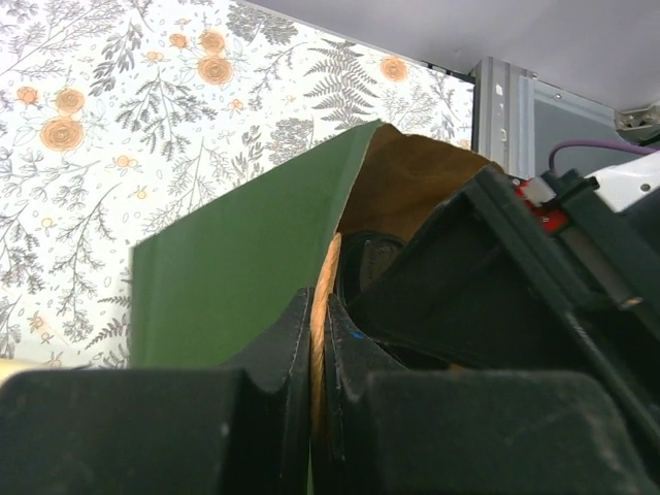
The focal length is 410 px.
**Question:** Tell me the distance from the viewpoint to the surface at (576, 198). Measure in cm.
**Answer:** 12.5cm or so.

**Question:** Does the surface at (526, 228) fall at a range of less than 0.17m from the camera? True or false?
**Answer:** True.

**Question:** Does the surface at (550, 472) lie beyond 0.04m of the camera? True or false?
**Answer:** False.

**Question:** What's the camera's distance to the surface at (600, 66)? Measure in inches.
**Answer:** The camera is 23.0in from the surface at (600, 66).

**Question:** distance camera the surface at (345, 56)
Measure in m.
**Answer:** Looks like 0.536m.

